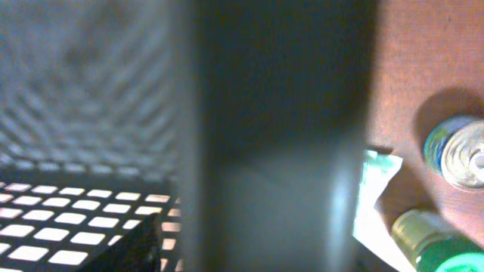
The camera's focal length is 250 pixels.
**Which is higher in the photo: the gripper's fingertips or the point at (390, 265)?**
The gripper's fingertips are higher in the photo.

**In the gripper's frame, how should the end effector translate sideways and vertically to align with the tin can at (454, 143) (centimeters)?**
The gripper should go 22.1cm right and 4.0cm down.

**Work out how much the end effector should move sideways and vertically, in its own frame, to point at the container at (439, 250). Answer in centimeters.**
Move 19.5cm right and 13.0cm down.

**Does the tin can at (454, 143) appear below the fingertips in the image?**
No.

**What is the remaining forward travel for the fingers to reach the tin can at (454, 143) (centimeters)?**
The tin can at (454, 143): 15.4cm.

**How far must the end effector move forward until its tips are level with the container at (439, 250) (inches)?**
About 3.9in, forward only.

